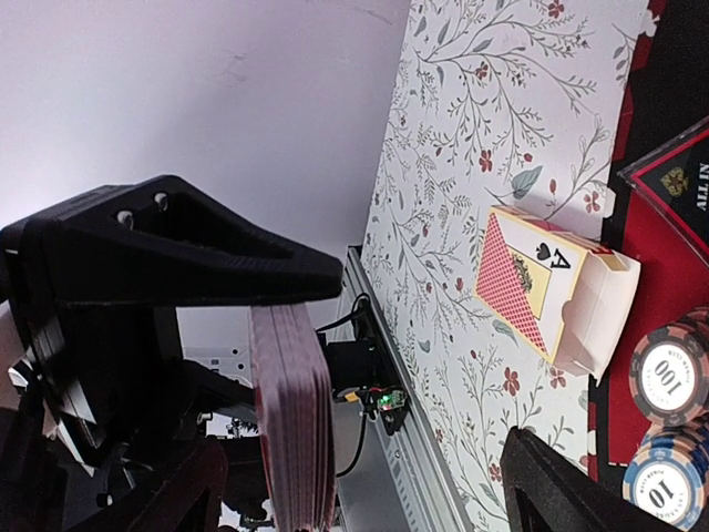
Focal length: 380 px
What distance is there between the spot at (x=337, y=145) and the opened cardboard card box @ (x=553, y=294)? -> 43.1 cm
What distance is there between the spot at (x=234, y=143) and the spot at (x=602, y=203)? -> 46.9 cm
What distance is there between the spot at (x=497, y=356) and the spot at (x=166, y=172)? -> 49.3 cm
